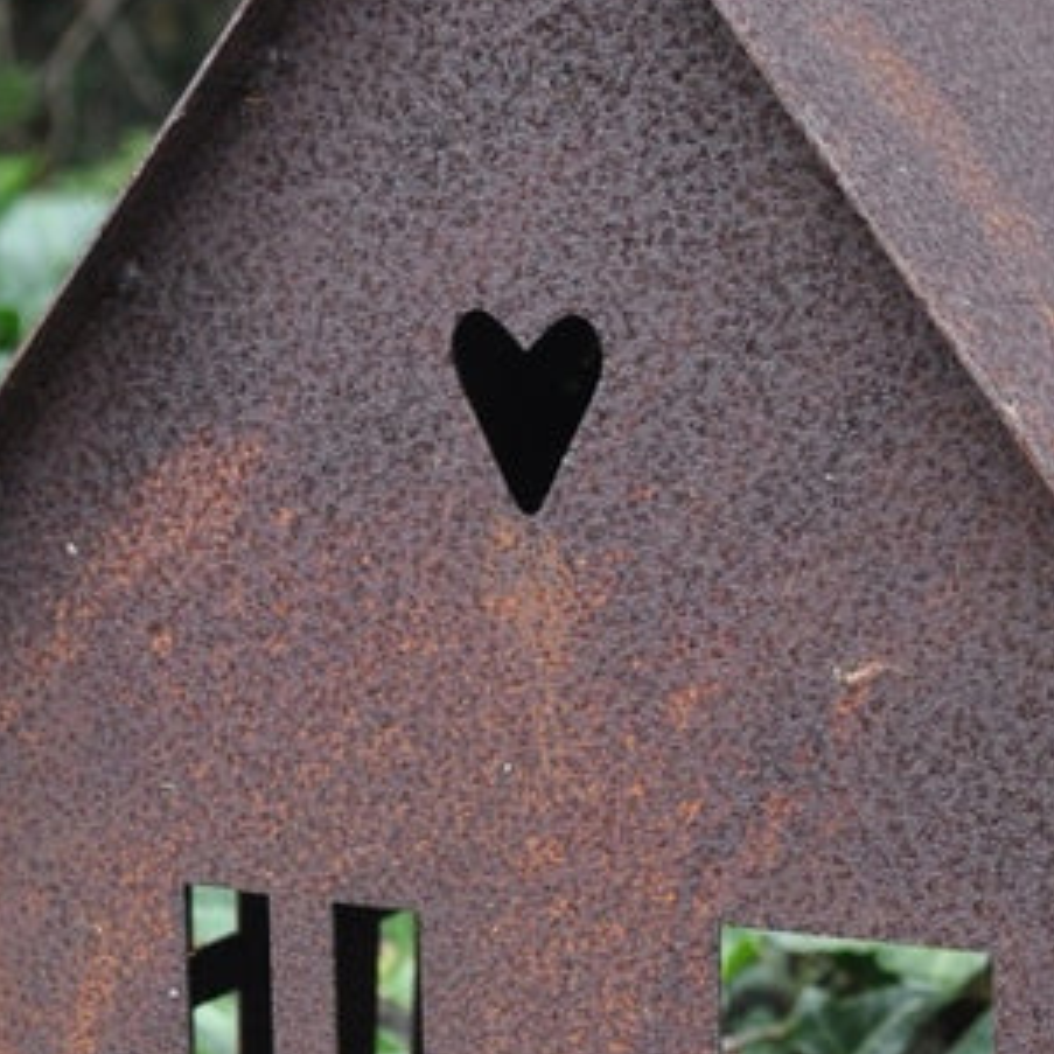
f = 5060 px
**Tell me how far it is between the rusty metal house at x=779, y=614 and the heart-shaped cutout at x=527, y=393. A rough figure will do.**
It comes to 47 mm.

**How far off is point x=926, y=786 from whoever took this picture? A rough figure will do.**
The depth is 529 mm.

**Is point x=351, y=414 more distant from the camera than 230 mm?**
yes

